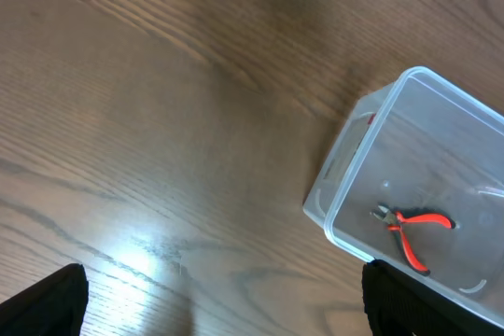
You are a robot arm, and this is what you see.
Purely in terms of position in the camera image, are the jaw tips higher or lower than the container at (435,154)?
Lower.
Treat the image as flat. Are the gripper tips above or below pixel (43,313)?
Above.
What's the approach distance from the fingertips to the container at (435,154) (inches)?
11.3 in.
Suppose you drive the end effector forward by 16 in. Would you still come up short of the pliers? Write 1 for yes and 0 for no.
0
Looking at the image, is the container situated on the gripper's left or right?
Right.
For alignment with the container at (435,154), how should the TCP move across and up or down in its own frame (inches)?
10.2 in to the right, then 3.3 in down.
